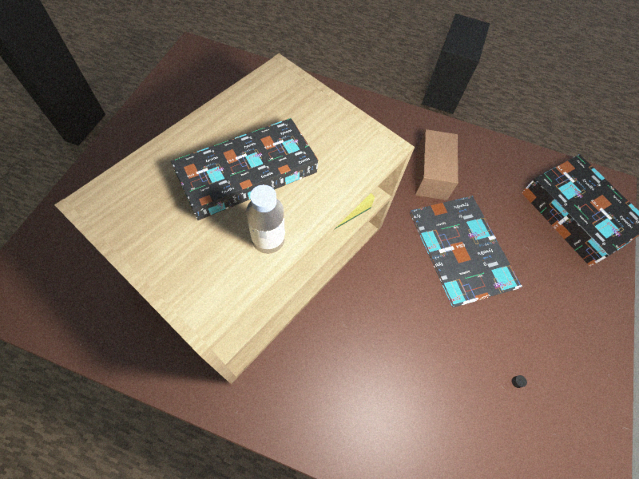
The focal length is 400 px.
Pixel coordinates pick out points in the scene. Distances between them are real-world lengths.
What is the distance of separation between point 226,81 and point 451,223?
70.2 centimetres

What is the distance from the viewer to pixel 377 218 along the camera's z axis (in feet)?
2.838

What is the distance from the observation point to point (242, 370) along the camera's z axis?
2.445ft

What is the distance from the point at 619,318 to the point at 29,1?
203.6 centimetres

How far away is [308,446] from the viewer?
70.5cm

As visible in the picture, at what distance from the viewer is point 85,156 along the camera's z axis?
95.1 centimetres

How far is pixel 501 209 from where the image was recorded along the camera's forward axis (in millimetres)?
955

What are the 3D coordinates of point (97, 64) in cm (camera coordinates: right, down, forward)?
(-118.2, -93.1, 212.6)

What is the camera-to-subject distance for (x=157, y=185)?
0.598 meters

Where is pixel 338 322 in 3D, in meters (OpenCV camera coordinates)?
(0.038, 0.167, 0.808)

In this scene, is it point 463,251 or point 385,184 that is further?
point 463,251

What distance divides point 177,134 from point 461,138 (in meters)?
0.729

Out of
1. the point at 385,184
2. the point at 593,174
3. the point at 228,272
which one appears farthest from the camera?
the point at 593,174

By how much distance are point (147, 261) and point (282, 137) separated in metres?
0.265

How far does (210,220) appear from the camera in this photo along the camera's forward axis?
0.577 m

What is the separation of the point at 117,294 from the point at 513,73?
2374 mm

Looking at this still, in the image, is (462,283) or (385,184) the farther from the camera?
(462,283)

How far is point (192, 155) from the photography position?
1.919 ft

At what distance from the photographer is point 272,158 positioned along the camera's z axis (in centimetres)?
59.1

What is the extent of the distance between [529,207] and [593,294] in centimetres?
23.4

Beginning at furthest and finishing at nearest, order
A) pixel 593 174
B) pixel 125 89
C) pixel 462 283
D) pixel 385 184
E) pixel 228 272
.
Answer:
pixel 125 89 > pixel 593 174 > pixel 462 283 > pixel 385 184 > pixel 228 272

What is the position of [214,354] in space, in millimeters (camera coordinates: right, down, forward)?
(-141, 155, 536)
